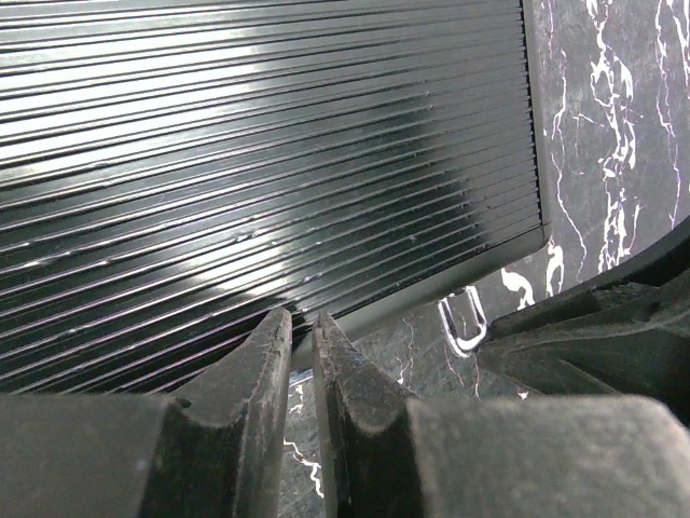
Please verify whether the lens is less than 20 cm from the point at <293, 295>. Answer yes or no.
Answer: yes
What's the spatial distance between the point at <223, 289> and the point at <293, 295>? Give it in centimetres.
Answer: My estimate is 2.4 cm.
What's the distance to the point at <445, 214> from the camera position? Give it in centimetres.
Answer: The camera is 18.4 cm from the point at <445, 214>.
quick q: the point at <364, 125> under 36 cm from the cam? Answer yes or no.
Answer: yes
